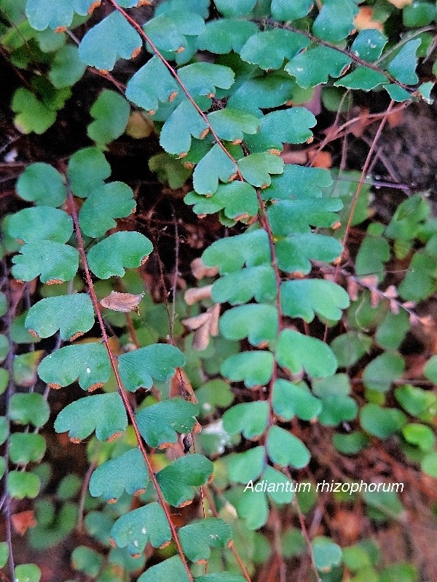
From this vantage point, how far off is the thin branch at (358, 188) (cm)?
About 14.1 centimeters
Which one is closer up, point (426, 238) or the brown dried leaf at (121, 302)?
The brown dried leaf at (121, 302)
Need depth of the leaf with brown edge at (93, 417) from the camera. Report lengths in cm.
About 10.2 centimeters
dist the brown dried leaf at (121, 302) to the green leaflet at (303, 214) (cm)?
About 3.9 centimeters
